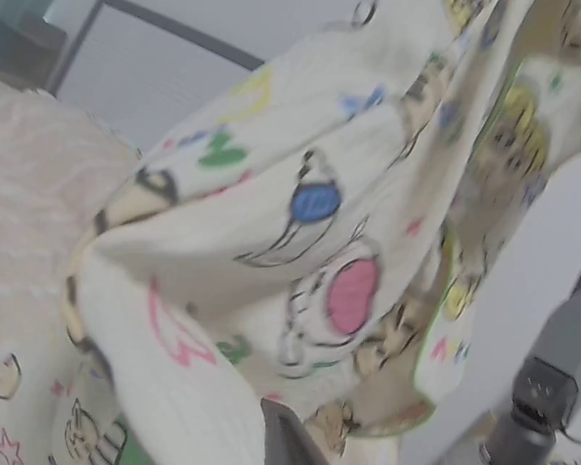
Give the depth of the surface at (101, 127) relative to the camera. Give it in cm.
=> roughly 80.1 centimetres
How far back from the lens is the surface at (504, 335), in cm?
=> roughly 80.7 centimetres
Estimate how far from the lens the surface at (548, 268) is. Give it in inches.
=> roughly 30.7 inches
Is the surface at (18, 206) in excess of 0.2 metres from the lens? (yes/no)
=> yes
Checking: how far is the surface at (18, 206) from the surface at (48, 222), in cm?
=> roughly 5.5 centimetres
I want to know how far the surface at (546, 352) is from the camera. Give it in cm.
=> roughly 39.1 centimetres
